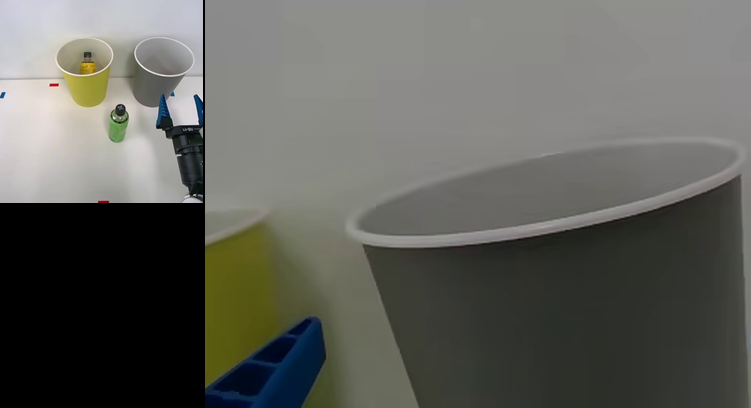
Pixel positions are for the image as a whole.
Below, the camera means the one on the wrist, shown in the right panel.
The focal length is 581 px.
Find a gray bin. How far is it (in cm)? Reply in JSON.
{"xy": [571, 365], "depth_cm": 23.4}
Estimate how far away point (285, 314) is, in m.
0.454
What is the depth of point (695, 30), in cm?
39.6
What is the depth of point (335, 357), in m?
0.458
